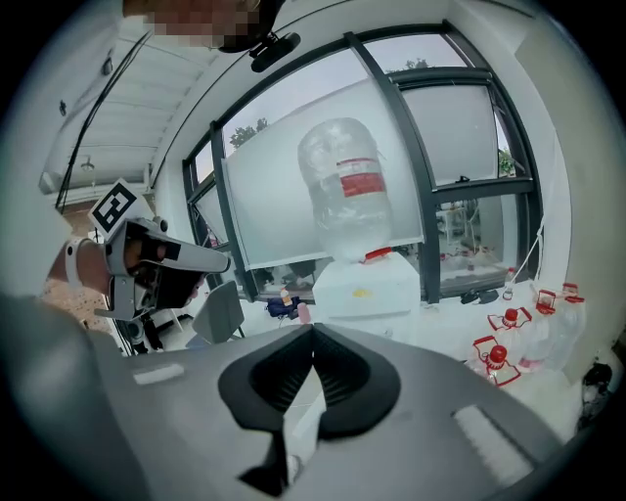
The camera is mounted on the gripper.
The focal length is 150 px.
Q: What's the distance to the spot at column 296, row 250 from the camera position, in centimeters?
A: 124.7 centimeters.
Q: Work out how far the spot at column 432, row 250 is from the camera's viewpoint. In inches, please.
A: 29.4 inches.
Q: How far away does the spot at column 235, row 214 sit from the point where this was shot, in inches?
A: 57.8 inches.
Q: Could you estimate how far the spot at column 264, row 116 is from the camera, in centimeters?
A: 108.8 centimeters.
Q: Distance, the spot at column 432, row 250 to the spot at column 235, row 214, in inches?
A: 69.2 inches.
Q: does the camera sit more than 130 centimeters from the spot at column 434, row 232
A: No.
